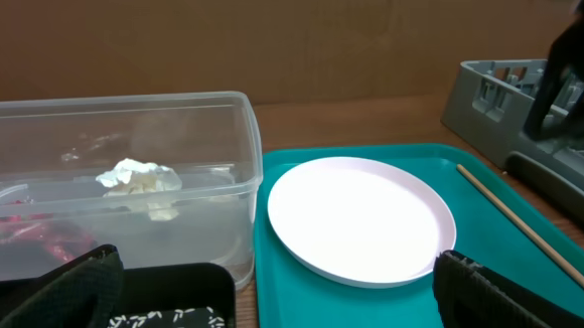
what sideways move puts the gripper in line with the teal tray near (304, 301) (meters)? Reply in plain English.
0.021 meters right, roughly.
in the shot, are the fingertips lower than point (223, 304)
No.
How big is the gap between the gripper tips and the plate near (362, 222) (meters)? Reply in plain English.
Something like 0.262 meters.
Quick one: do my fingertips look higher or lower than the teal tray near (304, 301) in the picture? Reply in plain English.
The fingertips are higher in the picture.
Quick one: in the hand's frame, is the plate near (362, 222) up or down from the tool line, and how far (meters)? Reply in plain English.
Go 0.147 meters down.
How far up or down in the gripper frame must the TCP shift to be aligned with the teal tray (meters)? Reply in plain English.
About 0.158 meters down.
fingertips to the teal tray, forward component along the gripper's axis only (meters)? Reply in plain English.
Approximately 0.113 meters.
